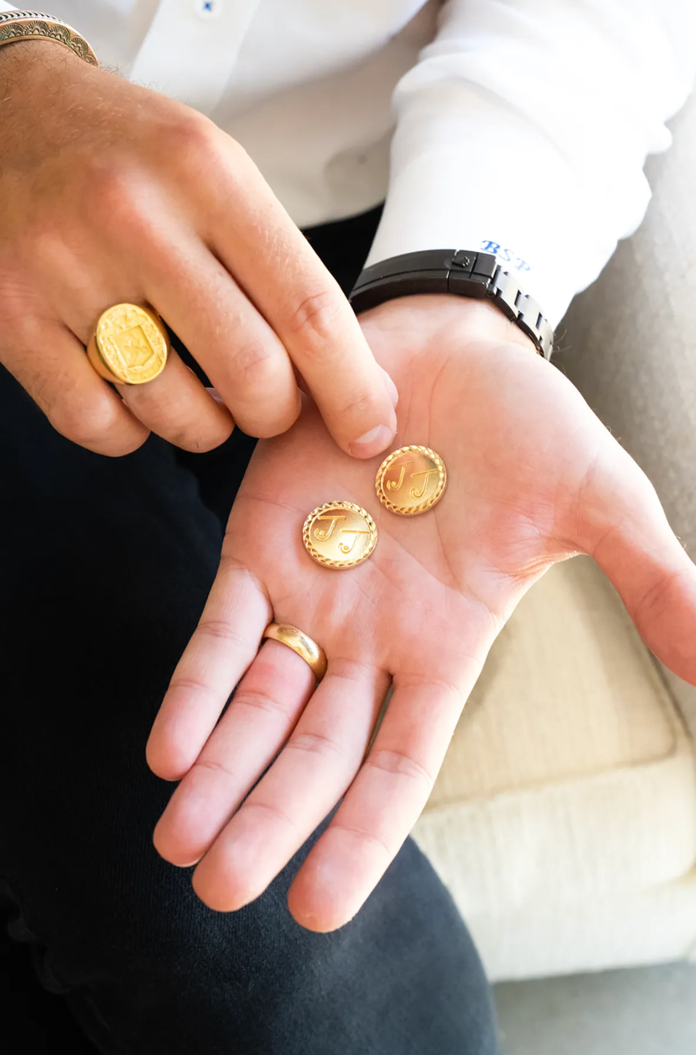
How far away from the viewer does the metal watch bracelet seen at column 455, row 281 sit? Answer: 39.5 centimeters.
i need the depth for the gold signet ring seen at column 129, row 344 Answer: 31.1 centimeters.
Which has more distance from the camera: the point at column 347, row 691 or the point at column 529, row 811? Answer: The point at column 529, row 811.
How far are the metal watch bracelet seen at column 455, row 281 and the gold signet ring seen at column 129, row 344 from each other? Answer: 13.2 centimeters.
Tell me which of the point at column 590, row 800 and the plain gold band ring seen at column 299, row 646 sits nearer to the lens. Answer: The plain gold band ring seen at column 299, row 646.
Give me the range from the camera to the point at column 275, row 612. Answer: 34.1 centimeters.
